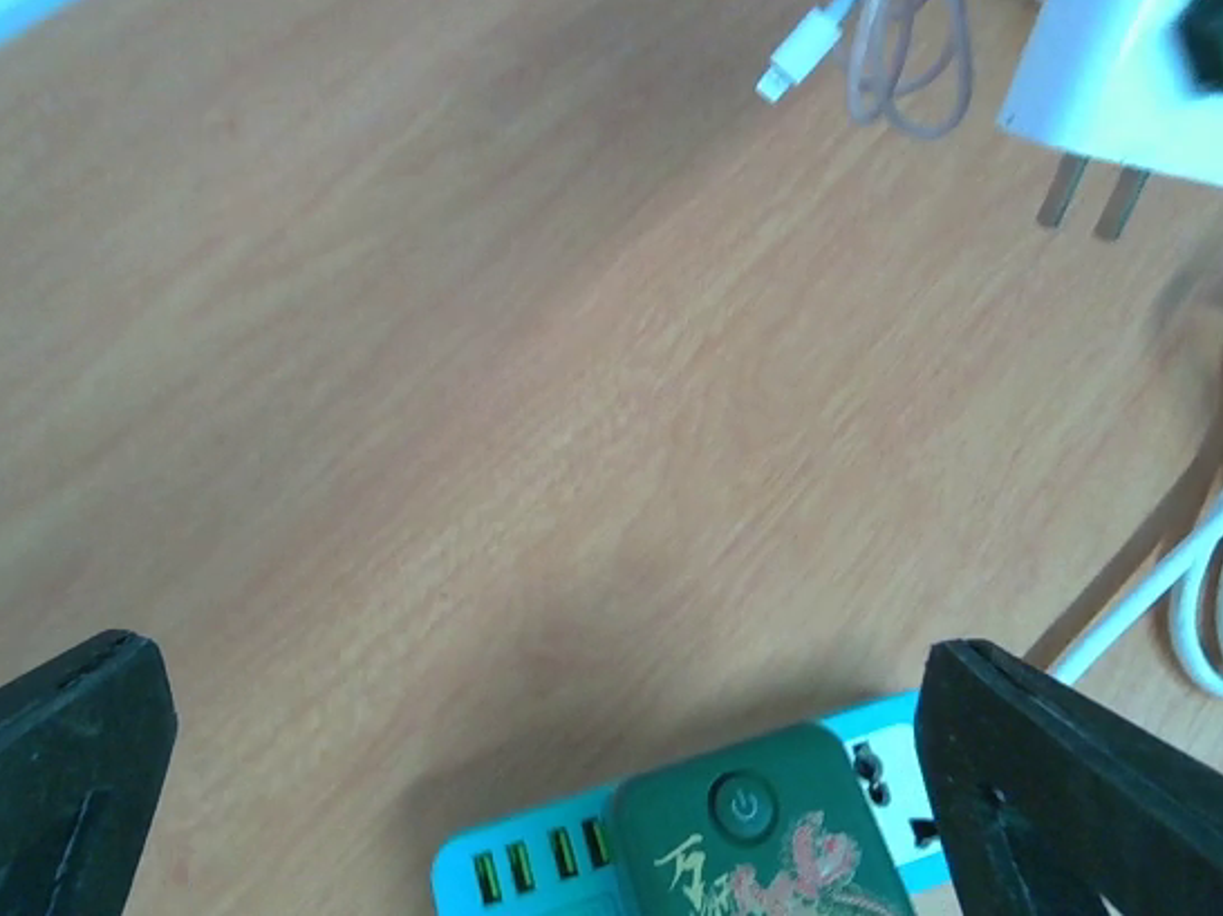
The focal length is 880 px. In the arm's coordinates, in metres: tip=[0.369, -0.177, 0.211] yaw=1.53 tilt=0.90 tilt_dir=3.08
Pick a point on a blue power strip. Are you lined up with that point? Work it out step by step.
Blue power strip: pixel (538, 861)
Spot straight below the gripper: (531, 753)
Gap right in the image ≈ 0.002 m
Gap up in the image ≈ -0.029 m
Image right, in the arm's axes = (cos(yaw), sin(yaw)) = (cos(1.53), sin(1.53)) = (0.041, 0.999)
Image up, in the arm's axes = (-sin(yaw), cos(yaw)) = (-0.999, 0.041)
Move = gap right × image right + gap up × image up = 0.002 × (0.041, 0.999) + (-0.029) × (-0.999, 0.041) = (0.029, 0.001) m
New position = tip + move = (0.369, -0.177) + (0.029, 0.001) = (0.398, -0.176) m
Distance to move = √(0.029² + 0.001²) = 0.029 m
Lined up (within 0.02 m)? 0.029 ≥ 0.02, so no
